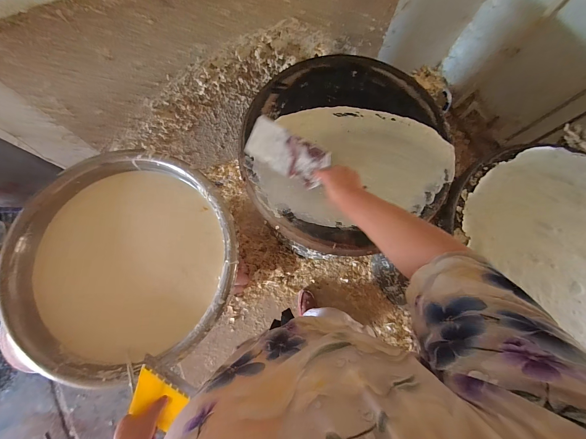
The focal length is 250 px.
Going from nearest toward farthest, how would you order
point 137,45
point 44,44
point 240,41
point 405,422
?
point 405,422
point 44,44
point 137,45
point 240,41

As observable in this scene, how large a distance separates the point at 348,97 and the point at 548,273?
0.673 meters

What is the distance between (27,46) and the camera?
553 millimetres

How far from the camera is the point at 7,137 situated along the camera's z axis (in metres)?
0.772

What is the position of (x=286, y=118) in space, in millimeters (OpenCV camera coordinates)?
(-19, -278, 704)

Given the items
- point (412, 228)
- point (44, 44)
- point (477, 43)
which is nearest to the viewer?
point (412, 228)

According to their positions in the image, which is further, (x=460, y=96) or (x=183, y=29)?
(x=460, y=96)

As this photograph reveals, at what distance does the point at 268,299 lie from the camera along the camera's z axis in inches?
51.10

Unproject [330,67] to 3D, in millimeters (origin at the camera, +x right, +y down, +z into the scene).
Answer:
(108, -436, 731)

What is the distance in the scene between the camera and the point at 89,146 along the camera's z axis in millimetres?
915

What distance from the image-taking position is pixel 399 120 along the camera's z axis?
2.320 ft

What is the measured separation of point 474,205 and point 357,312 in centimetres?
80.4

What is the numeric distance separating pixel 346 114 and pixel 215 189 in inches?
16.35

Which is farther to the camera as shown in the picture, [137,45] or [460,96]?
[460,96]

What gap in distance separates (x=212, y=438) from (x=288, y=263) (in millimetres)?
1074

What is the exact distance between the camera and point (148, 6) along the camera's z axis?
0.594 metres

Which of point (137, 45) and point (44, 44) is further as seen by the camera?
point (137, 45)

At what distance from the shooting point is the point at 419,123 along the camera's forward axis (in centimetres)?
69.8

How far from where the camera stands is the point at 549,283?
24.18 inches

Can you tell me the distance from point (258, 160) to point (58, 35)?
1.669ft

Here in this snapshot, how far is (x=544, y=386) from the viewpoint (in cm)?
15.9

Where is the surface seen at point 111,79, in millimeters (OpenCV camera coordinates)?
(-508, -394, 714)

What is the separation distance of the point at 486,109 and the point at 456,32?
0.445 metres
